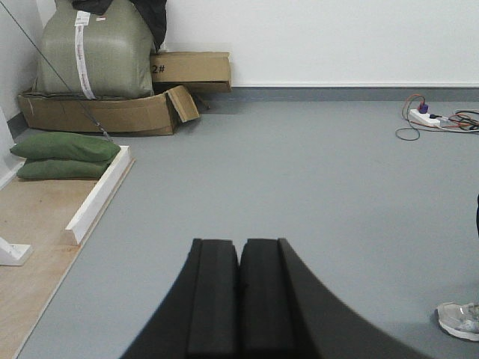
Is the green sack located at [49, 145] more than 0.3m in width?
no
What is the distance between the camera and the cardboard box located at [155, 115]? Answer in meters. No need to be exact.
2.2m
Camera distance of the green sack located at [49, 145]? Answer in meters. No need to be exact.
1.8m
